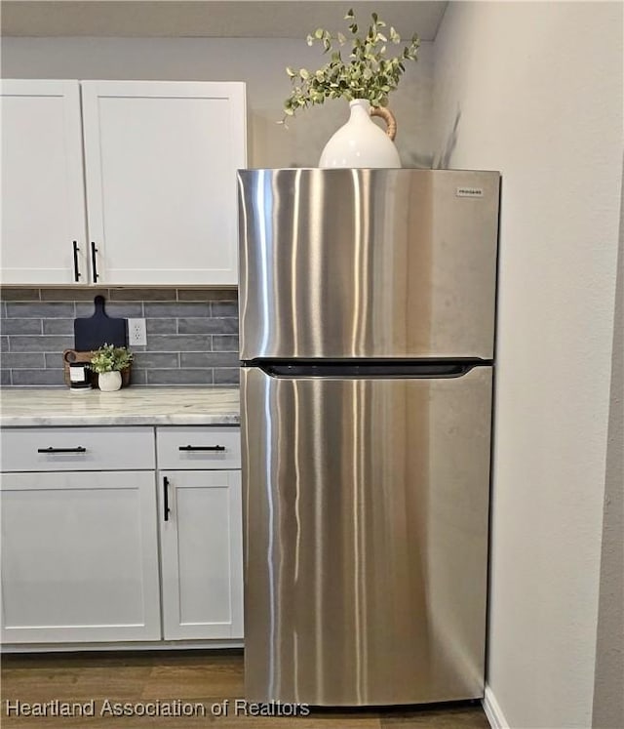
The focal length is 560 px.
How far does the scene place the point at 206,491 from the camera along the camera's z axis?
1919mm

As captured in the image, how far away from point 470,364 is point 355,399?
358mm

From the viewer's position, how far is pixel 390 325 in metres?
1.61

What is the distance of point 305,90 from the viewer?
2.30 m

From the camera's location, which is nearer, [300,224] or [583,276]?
[583,276]

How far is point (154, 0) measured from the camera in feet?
6.70

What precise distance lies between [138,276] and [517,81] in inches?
56.5

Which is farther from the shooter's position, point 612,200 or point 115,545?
point 115,545

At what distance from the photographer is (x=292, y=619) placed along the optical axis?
170 cm

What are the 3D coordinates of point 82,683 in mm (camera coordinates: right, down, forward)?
(-777, 1079, 1899)

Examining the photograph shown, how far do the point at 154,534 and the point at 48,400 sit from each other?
700 millimetres

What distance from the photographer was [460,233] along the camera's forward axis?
63.1 inches

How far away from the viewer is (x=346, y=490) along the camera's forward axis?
5.41 ft

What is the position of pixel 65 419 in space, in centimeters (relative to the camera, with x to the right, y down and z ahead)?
(-82, 18, 188)

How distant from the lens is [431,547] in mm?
1681

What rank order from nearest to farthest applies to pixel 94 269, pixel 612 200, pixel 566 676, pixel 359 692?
pixel 612 200 → pixel 566 676 → pixel 359 692 → pixel 94 269

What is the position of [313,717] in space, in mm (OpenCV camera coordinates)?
(5, 1095, 1740)

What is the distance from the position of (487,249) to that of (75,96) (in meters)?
1.58

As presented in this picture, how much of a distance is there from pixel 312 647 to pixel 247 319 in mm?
1010

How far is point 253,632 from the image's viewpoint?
5.62ft

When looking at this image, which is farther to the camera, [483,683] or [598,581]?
[483,683]

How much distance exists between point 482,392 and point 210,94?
1.46 metres

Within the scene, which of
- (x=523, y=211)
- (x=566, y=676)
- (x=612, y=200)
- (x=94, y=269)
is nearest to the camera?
(x=612, y=200)
